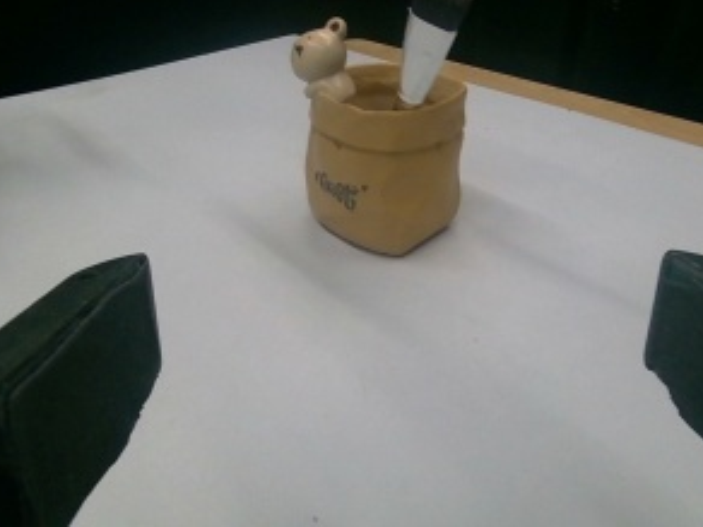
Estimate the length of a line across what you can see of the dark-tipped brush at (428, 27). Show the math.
Physical size ≈ 1.8 cm
Opposite edges: (408, 24), (455, 33)
Apparent size = √((455 − 408)² + (33 − 24)²) = 48 px
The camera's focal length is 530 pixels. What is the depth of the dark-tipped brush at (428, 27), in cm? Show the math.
Depth = focal length × physical size / apparent size = 530 × 1.8 / 48 = 19.9 cm
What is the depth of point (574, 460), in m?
0.17
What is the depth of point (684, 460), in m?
0.17
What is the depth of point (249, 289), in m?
0.25
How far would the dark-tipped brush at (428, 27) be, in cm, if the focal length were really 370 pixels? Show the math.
Depth = focal length × physical size / apparent size = 370 × 1.8 / 48 = 13.9 cm
